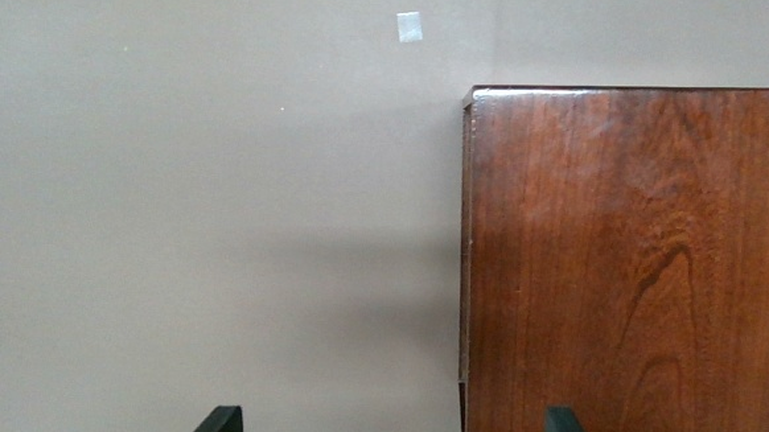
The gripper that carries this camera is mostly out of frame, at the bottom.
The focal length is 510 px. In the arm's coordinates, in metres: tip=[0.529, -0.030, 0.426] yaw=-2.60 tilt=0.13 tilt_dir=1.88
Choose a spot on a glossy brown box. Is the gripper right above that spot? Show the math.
Glossy brown box: at (638, 221)
Spot straight below the gripper: (429, 198)
Error right in the image ~ 0.160 m
Error up in the image ~ 0.015 m, ignoring height (the point only appears below the landing spot because of the viewpoint)
Image right, in the arm's axes = (cos(yaw), sin(yaw)) = (cos(-2.60), sin(-2.60)) = (-0.857, -0.516)
Image up, in the arm's axes = (-sin(yaw), cos(yaw)) = (0.516, -0.857)
Move = error right * image right + error up * image up = 0.160 * (-0.857, -0.516) + 0.015 * (0.516, -0.857) = (-0.129, -0.095) m
Goal = tip + move = (0.529, -0.030) + (-0.129, -0.095) = (0.400, -0.125) m
Length of the move = sqrt((-0.129)**2 + (-0.095)**2) = 0.160 m
Lined up (within 0.02 m)? 0.160 >= 0.02, so no
